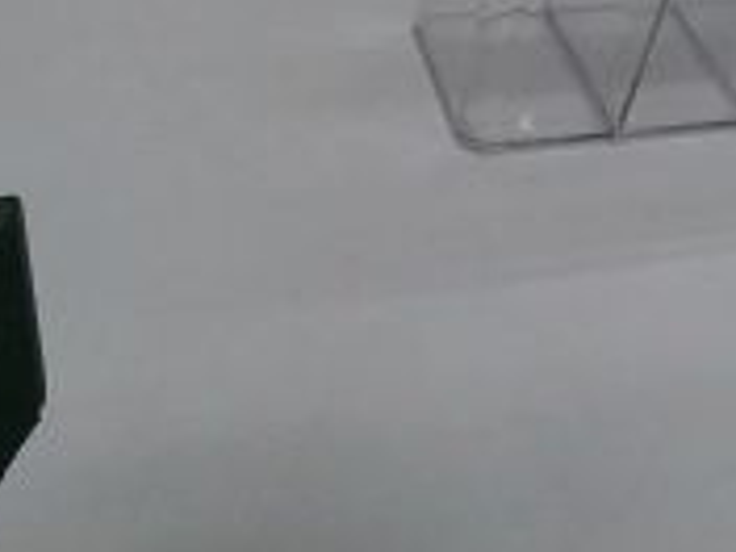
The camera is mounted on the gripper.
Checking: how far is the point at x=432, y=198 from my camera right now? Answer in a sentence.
The estimated depth of the point at x=432, y=198 from the camera is 22.1 cm.
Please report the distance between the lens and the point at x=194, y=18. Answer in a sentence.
The point at x=194, y=18 lies at roughly 26.2 cm from the camera.
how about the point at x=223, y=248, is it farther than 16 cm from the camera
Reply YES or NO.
YES
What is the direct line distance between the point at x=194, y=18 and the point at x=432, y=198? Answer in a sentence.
A straight line from the point at x=194, y=18 to the point at x=432, y=198 would be 9.6 cm long.
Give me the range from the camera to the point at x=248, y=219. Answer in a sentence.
From the viewpoint of this photo, the point at x=248, y=219 is 21.3 cm away.
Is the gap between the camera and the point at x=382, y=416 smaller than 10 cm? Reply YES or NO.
NO
